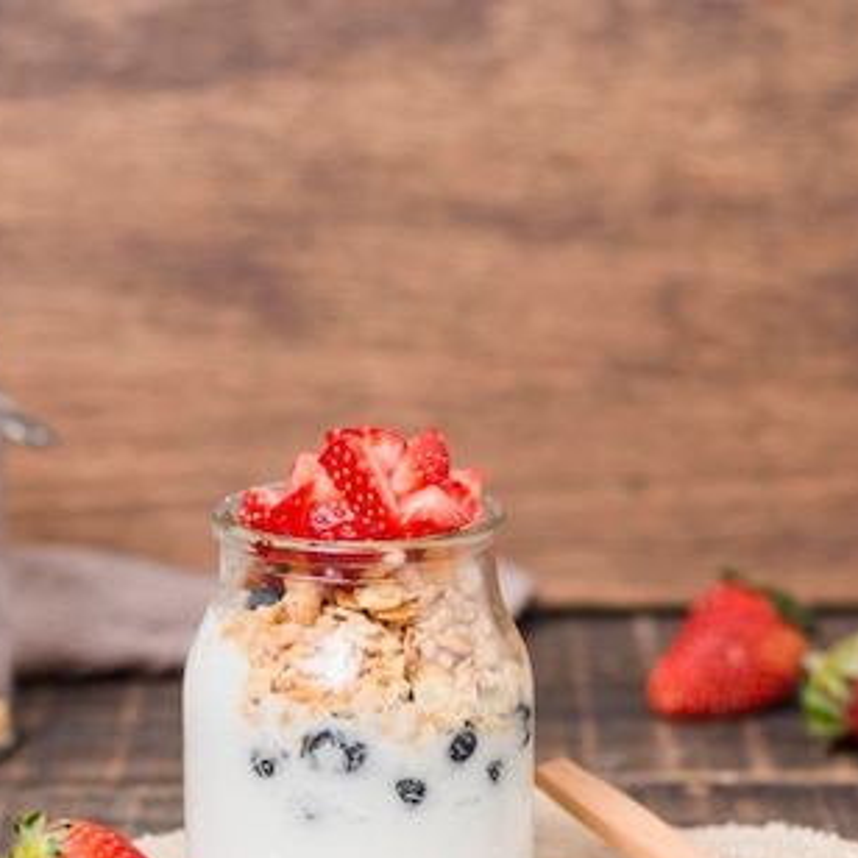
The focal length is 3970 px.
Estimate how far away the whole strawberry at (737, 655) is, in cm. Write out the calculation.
Edges: (649, 673), (801, 673)
Real size ≈ 3.7 cm
Apparent size = 801 − 649 = 152 px
Depth = focal length × real size ÷ apparent size = 3970 × 3.7 ÷ 152 = 96.6 cm
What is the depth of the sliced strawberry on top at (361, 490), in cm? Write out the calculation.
Edges: (365, 427), (365, 538)
Real size ≈ 2.0 cm
Apparent size = 538 − 427 = 111 px
Depth = focal length × real size ÷ apparent size = 3970 × 2.0 ÷ 111 = 71.5 cm
